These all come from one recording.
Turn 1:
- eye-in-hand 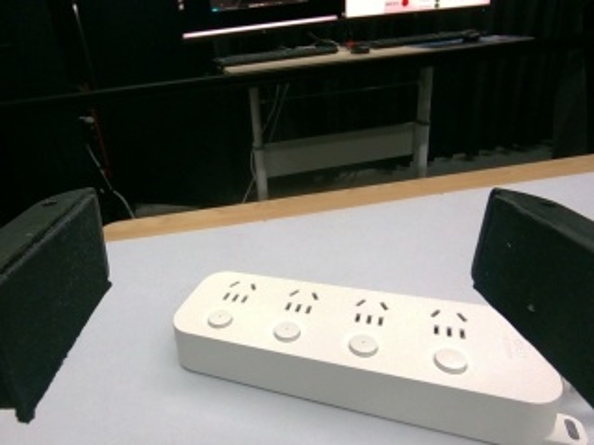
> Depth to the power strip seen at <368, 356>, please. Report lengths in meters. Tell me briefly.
Around 0.212 m.
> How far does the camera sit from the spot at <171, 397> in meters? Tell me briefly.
0.229 m from the camera.
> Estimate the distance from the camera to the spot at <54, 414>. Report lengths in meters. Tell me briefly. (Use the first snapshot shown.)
It's about 0.220 m away.
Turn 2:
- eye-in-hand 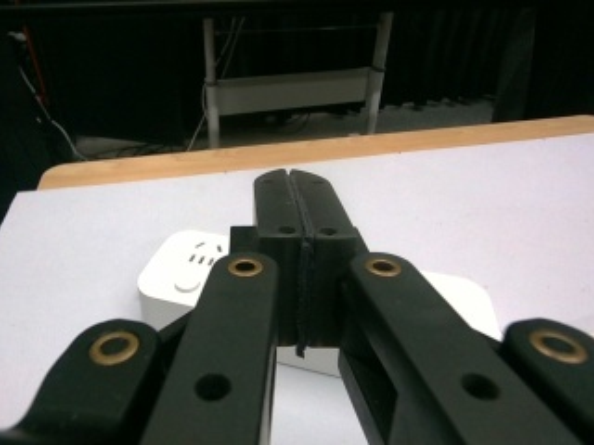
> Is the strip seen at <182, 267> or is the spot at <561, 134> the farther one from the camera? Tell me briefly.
The spot at <561, 134> is more distant.
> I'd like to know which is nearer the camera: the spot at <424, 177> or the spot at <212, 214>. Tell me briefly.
The spot at <212, 214> is in front.
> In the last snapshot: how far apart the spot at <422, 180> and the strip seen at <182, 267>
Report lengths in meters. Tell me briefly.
It comes to 0.290 m.
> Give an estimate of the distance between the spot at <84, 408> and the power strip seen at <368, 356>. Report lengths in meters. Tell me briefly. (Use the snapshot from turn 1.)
That's roughly 0.165 m.
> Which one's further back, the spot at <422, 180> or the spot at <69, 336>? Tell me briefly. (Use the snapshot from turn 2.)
The spot at <422, 180> sits farther back.
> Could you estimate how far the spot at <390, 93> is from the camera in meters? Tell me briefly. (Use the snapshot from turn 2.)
The spot at <390, 93> sits about 2.738 m away.
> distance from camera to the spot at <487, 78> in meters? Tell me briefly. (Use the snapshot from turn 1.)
2.628 m.
